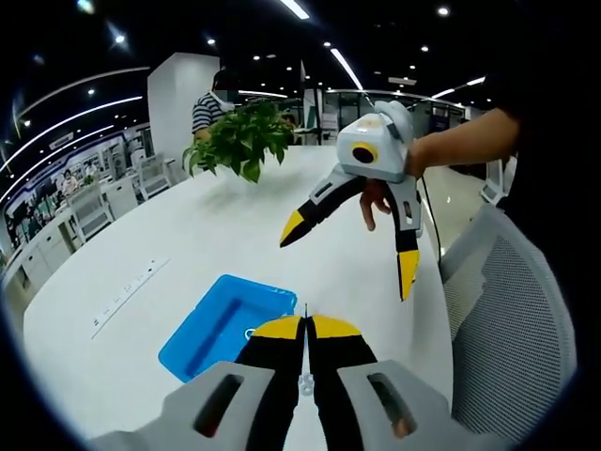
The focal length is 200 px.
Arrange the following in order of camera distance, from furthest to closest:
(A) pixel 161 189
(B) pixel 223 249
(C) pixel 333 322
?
(A) pixel 161 189
(B) pixel 223 249
(C) pixel 333 322

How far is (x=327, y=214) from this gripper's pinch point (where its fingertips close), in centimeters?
15.7

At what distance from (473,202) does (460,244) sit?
3.452 m

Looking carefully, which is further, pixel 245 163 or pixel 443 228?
pixel 443 228

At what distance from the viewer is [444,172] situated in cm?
391.3

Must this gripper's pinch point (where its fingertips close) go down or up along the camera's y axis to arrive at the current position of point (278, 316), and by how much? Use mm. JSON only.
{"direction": "down", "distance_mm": 72}

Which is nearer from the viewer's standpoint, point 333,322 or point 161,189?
point 333,322

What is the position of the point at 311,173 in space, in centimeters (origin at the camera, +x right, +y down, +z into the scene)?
(3.1, -24.9, 90.5)

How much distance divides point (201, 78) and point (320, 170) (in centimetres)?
319.6

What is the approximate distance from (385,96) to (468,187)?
3.598 metres

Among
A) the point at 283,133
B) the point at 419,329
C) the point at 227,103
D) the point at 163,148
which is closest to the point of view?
the point at 419,329

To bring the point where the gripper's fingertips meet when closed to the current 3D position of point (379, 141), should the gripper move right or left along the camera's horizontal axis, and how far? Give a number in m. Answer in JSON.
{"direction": "right", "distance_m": 0.066}

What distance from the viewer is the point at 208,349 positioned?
0.694 feet

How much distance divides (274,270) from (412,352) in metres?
0.273

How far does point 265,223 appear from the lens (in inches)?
20.33

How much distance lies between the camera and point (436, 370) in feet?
0.528

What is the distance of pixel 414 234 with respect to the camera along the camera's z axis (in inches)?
7.03

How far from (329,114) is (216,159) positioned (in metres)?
5.951

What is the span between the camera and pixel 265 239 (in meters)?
0.452

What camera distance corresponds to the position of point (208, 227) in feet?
1.669

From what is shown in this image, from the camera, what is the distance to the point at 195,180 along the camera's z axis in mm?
977

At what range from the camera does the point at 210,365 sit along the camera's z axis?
0.191m

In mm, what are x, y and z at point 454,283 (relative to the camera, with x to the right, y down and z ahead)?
(289, 109, 290)

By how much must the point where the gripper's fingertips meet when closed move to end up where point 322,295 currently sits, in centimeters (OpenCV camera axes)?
(2.5, 5.1, 18.7)

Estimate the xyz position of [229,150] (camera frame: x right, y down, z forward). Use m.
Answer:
(-0.235, -0.237, 0.559)

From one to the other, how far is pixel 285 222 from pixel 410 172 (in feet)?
1.163

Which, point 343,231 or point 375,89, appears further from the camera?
point 375,89
